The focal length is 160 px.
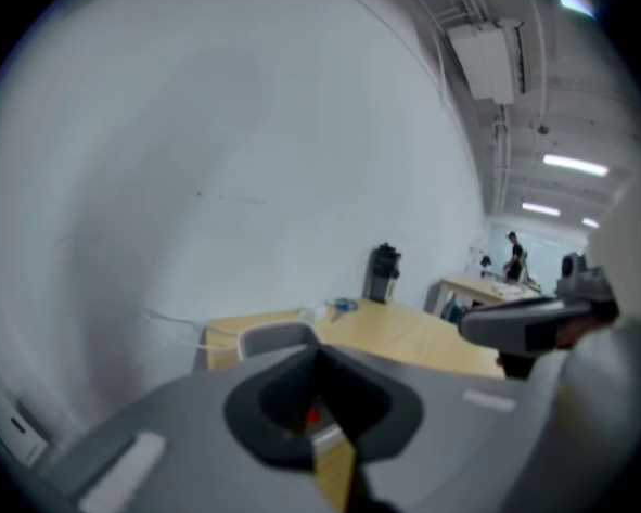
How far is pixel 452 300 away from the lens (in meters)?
1.65

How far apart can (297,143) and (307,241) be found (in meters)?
0.23

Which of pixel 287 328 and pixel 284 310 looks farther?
pixel 284 310

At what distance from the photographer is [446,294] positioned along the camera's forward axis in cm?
106.0

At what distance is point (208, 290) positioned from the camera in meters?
0.28

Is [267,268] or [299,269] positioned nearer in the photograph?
[267,268]

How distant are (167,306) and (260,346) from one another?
224mm

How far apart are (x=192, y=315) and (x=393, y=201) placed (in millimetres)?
688

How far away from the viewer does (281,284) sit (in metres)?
0.37

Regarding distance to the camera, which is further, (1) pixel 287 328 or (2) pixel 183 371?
(2) pixel 183 371

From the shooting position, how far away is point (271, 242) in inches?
13.22

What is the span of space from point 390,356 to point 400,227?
1.717 feet

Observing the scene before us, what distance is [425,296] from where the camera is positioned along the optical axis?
1063 mm

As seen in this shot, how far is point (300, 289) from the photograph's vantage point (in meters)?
0.40

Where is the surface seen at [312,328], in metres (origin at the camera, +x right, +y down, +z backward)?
(-0.009, 0.089, -0.191)

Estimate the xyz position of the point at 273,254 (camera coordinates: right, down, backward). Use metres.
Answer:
(-0.100, -0.005, -0.344)

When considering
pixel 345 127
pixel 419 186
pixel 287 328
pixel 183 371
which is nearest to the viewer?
pixel 287 328

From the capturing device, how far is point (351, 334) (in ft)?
1.08

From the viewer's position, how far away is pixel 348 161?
414 mm

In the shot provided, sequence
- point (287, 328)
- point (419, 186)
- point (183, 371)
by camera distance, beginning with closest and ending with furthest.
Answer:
point (287, 328) → point (183, 371) → point (419, 186)

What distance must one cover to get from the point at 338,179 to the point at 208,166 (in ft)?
0.99

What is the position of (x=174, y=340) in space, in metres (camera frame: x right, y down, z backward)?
(-0.298, 0.167, -0.239)

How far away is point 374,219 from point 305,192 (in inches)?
10.63
